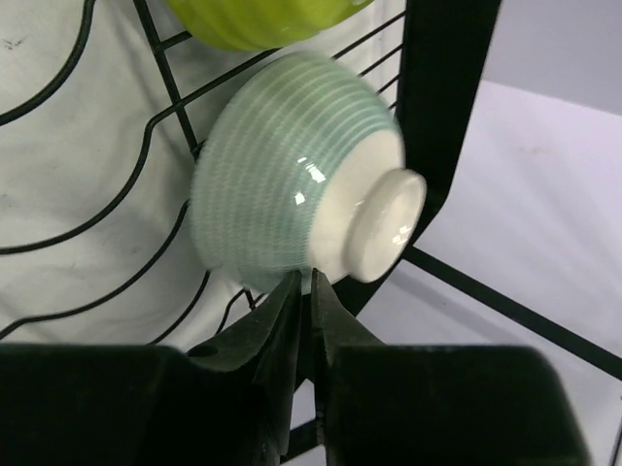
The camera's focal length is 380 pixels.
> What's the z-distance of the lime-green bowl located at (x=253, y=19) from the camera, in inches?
3.8 in.
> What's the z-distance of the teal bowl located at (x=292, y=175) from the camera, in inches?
5.0 in.
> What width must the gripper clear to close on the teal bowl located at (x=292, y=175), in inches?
3.6 in.
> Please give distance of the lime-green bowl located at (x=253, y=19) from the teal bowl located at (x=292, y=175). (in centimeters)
4.7 cm.
